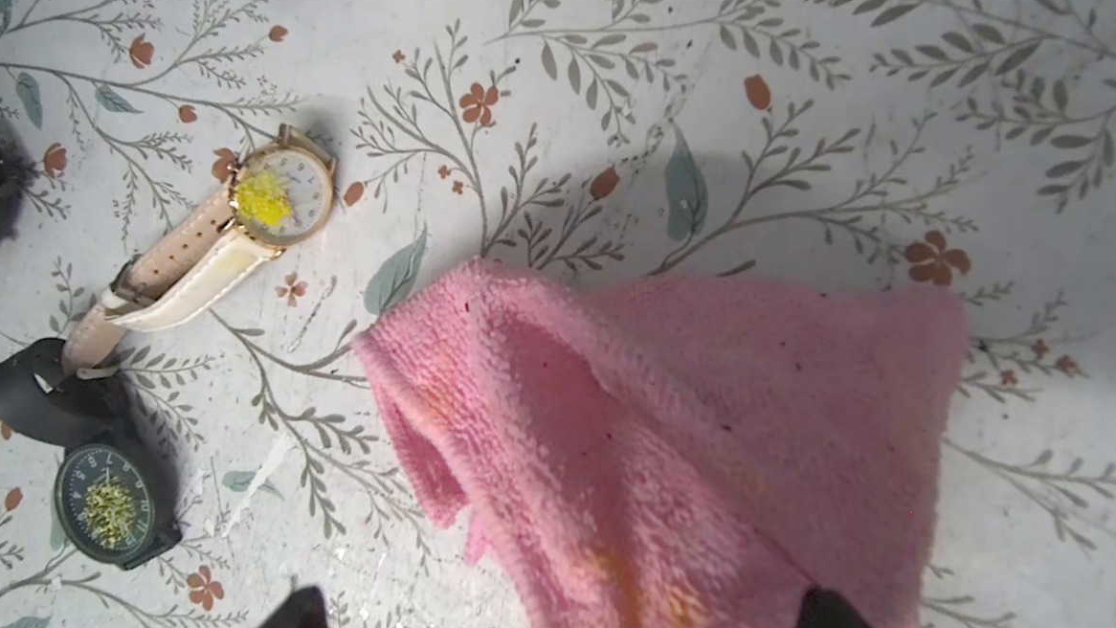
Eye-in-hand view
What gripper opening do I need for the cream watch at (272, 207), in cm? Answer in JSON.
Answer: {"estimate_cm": 2.7}
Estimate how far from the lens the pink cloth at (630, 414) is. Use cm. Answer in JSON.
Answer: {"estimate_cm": 14.0}
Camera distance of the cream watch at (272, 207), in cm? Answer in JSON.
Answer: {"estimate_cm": 20.1}
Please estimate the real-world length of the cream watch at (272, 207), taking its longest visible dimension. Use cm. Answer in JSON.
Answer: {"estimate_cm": 11.7}
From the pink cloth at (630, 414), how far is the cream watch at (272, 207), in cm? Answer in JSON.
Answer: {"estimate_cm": 13.1}
